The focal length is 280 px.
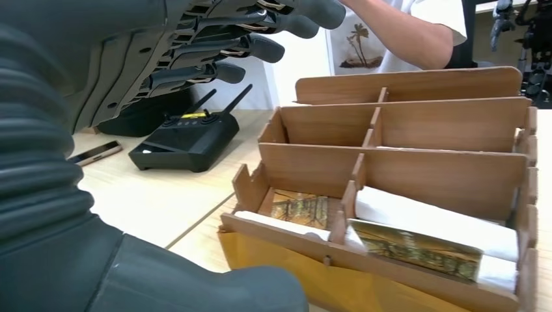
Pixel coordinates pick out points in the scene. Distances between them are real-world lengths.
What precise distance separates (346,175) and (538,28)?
2.013 metres

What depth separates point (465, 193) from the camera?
198mm

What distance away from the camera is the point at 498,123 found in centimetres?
20.1

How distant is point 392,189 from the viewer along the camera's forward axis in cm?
22.4

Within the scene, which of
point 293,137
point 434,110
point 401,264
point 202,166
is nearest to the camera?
point 401,264

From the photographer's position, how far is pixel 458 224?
183 mm

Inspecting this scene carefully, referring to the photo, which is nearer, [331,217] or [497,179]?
[497,179]

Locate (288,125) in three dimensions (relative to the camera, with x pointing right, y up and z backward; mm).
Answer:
(12, 35, -291)

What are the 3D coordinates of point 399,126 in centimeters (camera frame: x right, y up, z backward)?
(10.4, 2.7, -23.7)

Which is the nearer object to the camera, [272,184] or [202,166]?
[272,184]

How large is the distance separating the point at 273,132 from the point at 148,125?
21.96 inches

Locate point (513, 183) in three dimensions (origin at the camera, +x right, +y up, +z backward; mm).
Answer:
(153, -16, -179)

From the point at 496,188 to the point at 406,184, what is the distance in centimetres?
5.6

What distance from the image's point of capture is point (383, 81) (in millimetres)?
254

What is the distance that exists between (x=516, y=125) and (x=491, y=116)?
0.016m

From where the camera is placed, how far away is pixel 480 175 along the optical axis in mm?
187

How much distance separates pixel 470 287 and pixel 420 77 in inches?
6.55

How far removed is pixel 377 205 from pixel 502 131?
0.346ft

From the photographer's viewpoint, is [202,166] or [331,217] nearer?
[331,217]

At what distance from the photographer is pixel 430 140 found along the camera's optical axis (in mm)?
230

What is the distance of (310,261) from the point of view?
0.198 meters

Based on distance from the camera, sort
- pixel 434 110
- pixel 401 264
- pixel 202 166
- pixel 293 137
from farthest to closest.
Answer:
1. pixel 202 166
2. pixel 293 137
3. pixel 434 110
4. pixel 401 264

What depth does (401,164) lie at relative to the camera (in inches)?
8.25
